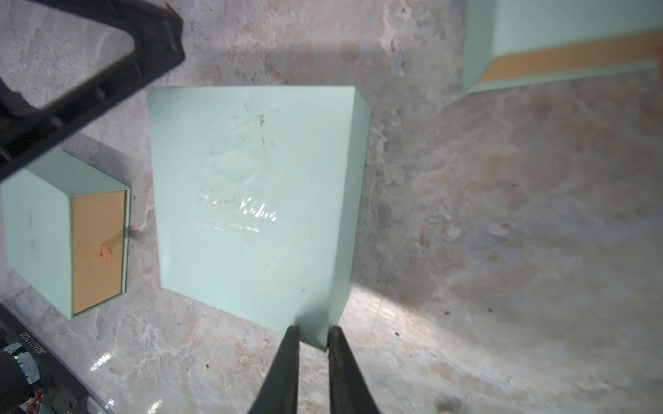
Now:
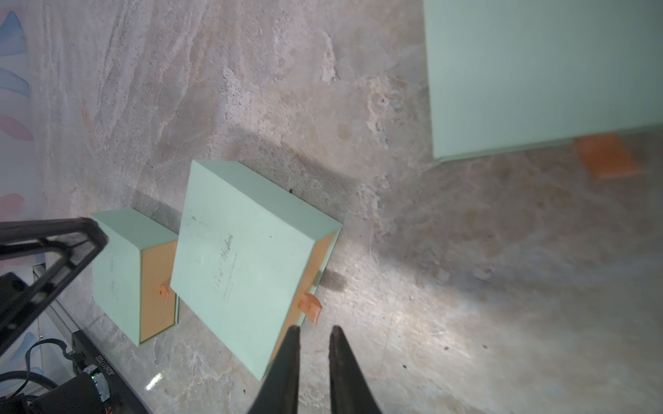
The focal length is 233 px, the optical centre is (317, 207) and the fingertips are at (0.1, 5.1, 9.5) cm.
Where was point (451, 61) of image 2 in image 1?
out of view
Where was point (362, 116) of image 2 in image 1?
[374, 30]
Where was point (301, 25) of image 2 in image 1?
out of view
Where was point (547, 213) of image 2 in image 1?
[584, 157]
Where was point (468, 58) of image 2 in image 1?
out of view
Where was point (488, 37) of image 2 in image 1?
out of view
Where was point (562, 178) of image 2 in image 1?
[610, 115]
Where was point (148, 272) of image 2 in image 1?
[83, 228]
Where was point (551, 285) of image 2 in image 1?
[574, 241]
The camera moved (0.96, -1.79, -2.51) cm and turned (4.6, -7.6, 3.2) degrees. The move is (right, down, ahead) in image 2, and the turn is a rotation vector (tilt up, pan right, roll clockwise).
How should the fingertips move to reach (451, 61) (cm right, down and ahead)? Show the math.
Same point in image 1: out of view, so can't triangulate
Depth: about 8.1 cm
Right of the camera: about 4.7 cm
Down from the camera: about -4.8 cm
From the fingertips = (right, down, depth) - fingertips = (4.7, -4.8, 8.1) - (0.1, 5.1, 9.5) = (4.6, -9.9, -1.4) cm
Between the fingers? no
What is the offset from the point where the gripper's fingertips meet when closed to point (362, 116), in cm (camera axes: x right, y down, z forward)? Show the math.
Same point in image 1: (374, 30)
Lens distortion: small
Corrected for the turn = (374, 30) rotated by (-4.6, 7.6, -3.2) degrees = (394, 48)
Shift in y = 48 - 116 = -68 px
Pixels from centre = 48 - 207 = -159 px
Depth = (focal length * move down - pixels from centre * move ahead) / shift = (233 * (-1.79) - (-159) * (-2.51)) / (-68) = (-417.07 - 399.09) / (-68) = -816.16 / (-68) = 12.0 cm
Right of the camera: about 2.3 cm
Down from the camera: about -4.4 cm
From the fingertips = (right, down, depth) - fingertips = (2.3, -4.4, 12.0) - (0.1, 5.1, 9.5) = (2.2, -9.5, 2.5) cm
Between the fingers? no
